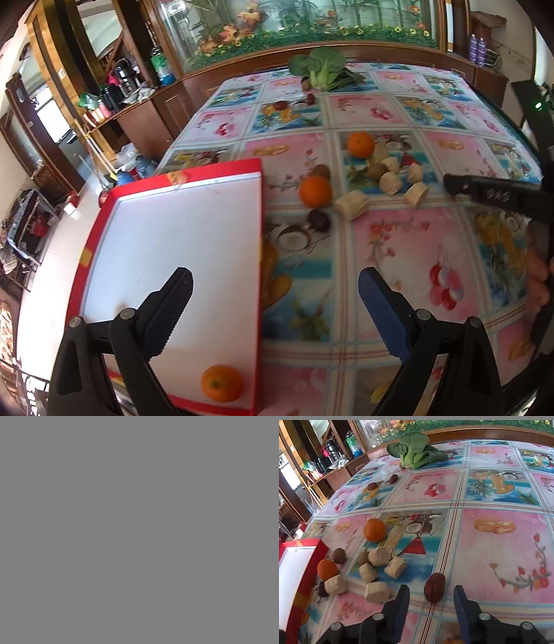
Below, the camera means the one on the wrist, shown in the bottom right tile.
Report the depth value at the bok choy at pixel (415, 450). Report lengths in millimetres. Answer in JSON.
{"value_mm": 336}
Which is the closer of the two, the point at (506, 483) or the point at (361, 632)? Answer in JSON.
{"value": "point at (361, 632)"}
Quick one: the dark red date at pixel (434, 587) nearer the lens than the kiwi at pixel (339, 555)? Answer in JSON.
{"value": true}
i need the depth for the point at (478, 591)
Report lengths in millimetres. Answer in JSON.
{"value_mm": 122}
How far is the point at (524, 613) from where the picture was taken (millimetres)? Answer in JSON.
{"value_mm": 89}
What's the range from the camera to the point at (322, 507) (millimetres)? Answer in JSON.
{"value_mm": 420}
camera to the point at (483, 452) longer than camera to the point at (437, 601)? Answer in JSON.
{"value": true}
